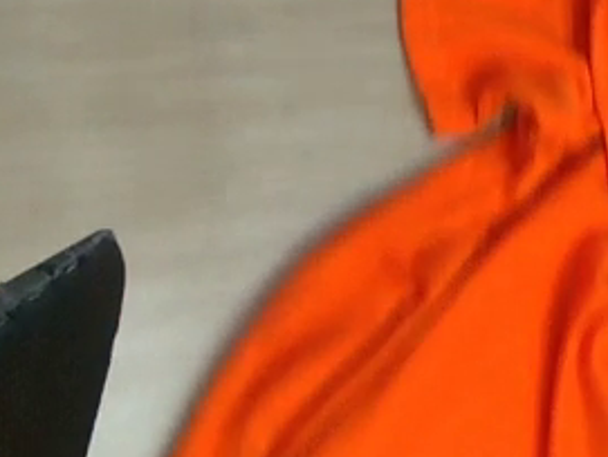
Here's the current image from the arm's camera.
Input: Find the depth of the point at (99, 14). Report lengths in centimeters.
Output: 37.2 cm
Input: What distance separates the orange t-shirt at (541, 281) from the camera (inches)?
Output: 16.9 in
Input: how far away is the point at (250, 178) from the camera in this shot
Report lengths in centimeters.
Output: 39.4 cm
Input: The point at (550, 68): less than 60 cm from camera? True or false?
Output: True
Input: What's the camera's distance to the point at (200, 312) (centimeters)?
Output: 39.0 cm
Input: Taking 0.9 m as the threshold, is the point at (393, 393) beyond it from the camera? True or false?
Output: False
